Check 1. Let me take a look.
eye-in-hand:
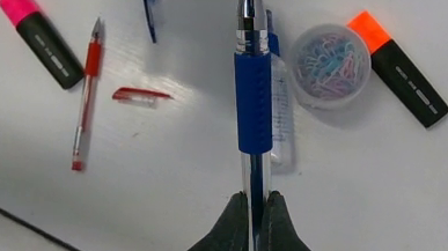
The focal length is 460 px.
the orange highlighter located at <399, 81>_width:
3 centimetres.
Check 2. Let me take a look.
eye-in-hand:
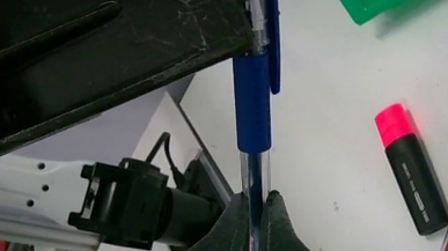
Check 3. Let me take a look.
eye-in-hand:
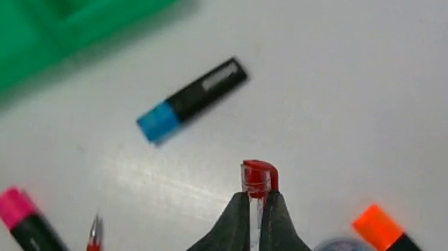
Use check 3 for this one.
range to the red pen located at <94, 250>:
38 centimetres.
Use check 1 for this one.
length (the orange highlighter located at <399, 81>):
11 centimetres.
